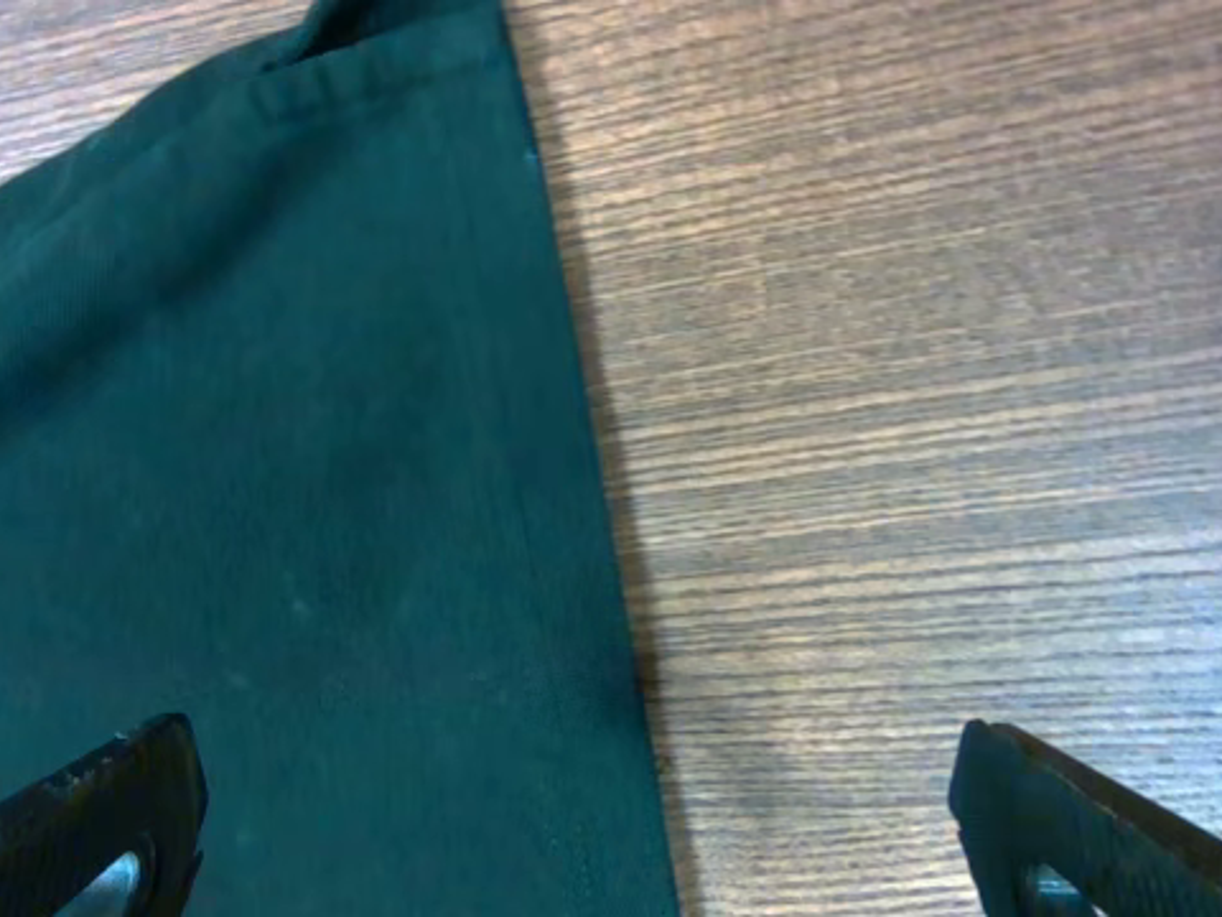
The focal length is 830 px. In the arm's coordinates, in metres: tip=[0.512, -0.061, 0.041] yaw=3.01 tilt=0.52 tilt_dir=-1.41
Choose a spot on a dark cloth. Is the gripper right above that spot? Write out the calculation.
Dark cloth: at (192, 459)
Going straight down, the gripper lands at: (642, 675)
Gap right in the picture: about -0.088 m
Gap up in the picture: about 0.039 m
Picture right, in the arm's axes = (cos(yaw), sin(yaw)) = (cos(3.01), sin(3.01)) = (-0.991, 0.131)
Picture up, in the arm's axes = (-sin(yaw), cos(yaw)) = (-0.131, -0.991)
Move = gap right * picture right + gap up * picture up = -0.088 * (-0.991, 0.131) + 0.039 * (-0.131, -0.991) = (0.082, -0.050) m
New position = tip + move = (0.512, -0.061) + (0.082, -0.050) = (0.594, -0.111) m
Length of the move = sqrt(0.082^2 + (-0.050)^2) = 0.096 m
Lined up (within 0.02 m)? 0.096 >= 0.02, so no
